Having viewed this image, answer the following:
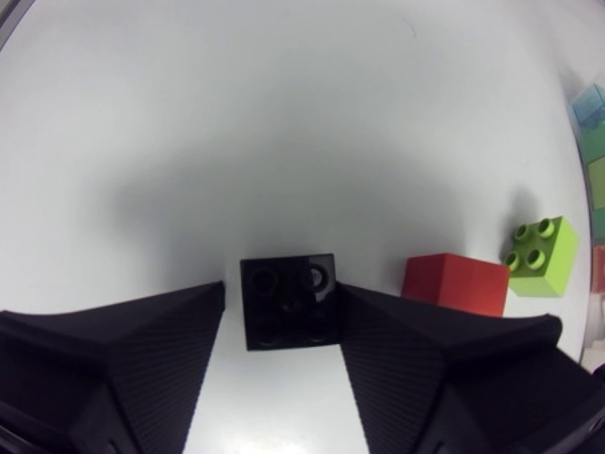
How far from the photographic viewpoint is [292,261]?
4.54 inches

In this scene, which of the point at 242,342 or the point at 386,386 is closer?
the point at 386,386

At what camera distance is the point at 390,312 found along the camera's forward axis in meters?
0.076

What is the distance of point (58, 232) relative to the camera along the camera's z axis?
111mm

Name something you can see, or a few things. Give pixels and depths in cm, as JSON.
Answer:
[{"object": "black brick", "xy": [287, 301], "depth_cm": 11.3}, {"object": "lime brick", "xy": [540, 247], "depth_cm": 10.6}, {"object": "red brick", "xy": [455, 284], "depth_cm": 9.1}]

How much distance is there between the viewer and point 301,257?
116mm

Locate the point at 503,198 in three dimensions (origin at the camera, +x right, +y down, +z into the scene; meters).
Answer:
(0.104, -0.013, 0.132)

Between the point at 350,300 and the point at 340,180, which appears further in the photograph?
the point at 340,180

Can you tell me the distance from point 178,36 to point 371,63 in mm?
104

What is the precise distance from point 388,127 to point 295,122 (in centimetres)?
4.3

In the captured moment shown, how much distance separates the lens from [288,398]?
0.365 ft

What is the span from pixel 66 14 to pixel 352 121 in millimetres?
221

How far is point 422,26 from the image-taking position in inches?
5.70

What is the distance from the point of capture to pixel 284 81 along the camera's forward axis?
13.0 cm

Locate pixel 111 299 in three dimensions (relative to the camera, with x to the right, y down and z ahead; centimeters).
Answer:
(-8.1, 3.3, 11.0)

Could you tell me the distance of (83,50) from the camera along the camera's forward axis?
4.94 inches

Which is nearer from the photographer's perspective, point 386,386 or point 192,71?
point 386,386

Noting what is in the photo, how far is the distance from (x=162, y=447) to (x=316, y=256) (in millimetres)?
87
